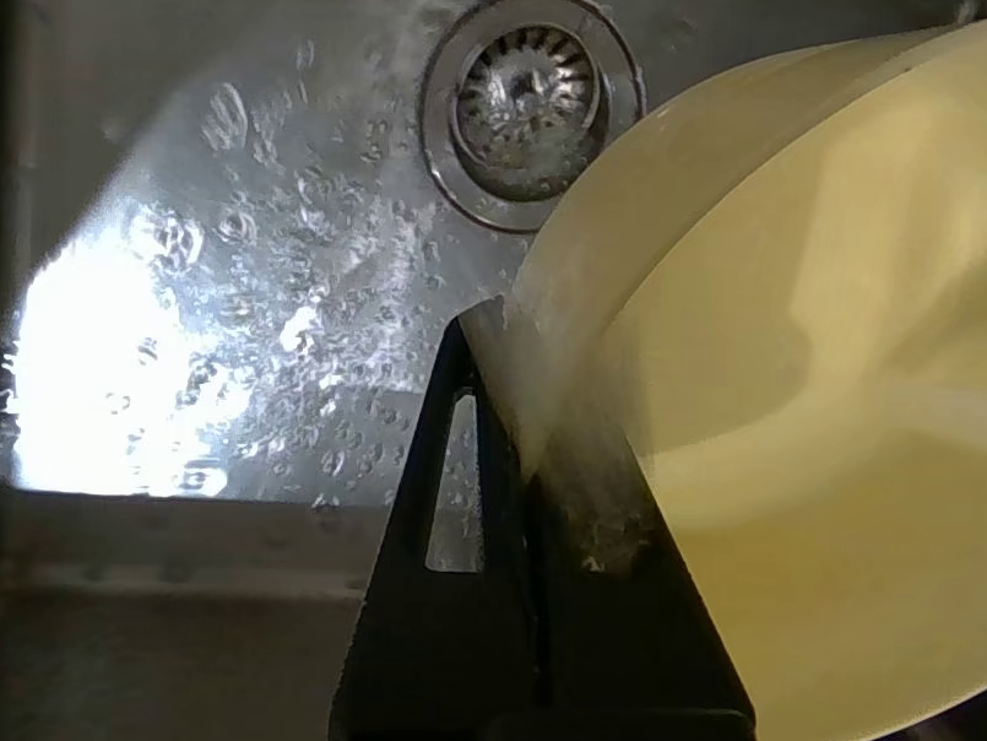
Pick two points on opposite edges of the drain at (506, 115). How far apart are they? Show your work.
Real size ≈ 12.0 cm
Opposite edges: (440, 188), (599, 14)
Size in pixels = √((599 - 440)² + (188 - 14)²) = 236 px
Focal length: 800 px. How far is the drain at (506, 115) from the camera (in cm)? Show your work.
Depth = focal length × real size / size in pixels = 800 × 12.0 / 236 = 40.7 cm
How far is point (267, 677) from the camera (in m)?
0.376
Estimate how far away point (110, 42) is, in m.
0.358
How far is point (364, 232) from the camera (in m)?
0.403
